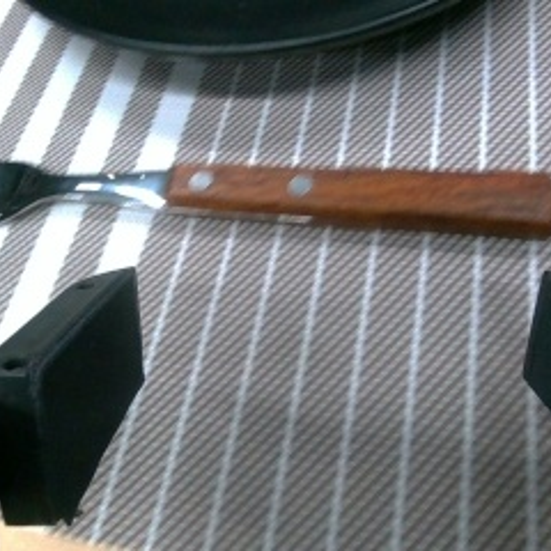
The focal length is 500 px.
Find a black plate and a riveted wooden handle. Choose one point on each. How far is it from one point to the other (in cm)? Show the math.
Black plate: pixel (182, 28), depth ≈ 14.8 cm
Riveted wooden handle: pixel (490, 203), depth ≈ 11.8 cm
Gap across the image ≈ 9.7 cm
Depth gap = 14.8 - 11.8 = 3.0 cm
Distance = √(gap across the image² + depth gap²) = √(9.7² + 3.0²) = 10.2 cm
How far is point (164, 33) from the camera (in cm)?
14.4
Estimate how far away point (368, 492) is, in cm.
10.6
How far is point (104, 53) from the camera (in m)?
0.176
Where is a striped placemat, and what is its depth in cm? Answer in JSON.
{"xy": [340, 428], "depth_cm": 11.2}
